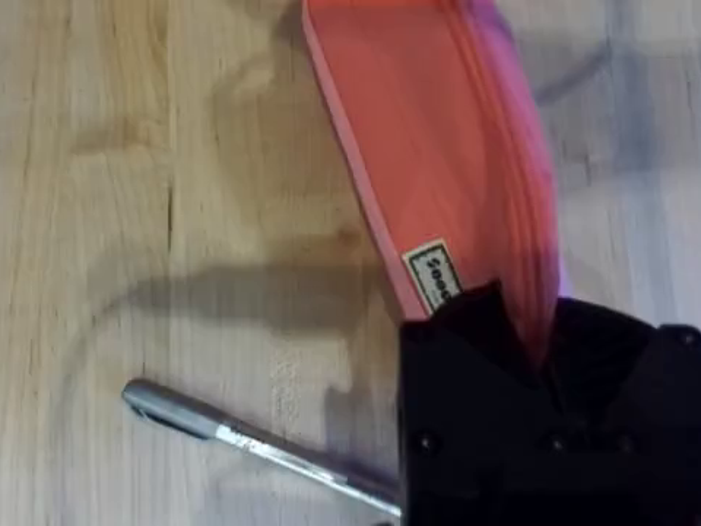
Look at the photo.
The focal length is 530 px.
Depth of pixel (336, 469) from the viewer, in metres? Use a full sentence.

From the viewpoint of this photo, pixel (336, 469) is 0.244 m away.

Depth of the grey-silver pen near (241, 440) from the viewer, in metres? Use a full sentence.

From the viewpoint of this photo, the grey-silver pen near (241, 440) is 0.241 m away.

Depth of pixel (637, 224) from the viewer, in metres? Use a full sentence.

From the viewpoint of this photo, pixel (637, 224) is 0.267 m away.

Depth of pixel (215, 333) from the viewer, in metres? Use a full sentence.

From the viewpoint of this photo, pixel (215, 333) is 0.255 m away.

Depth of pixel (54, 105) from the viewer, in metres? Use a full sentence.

From the viewpoint of this photo, pixel (54, 105) is 0.270 m away.

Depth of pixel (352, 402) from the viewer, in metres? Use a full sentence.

From the viewpoint of this photo, pixel (352, 402) is 0.251 m away.

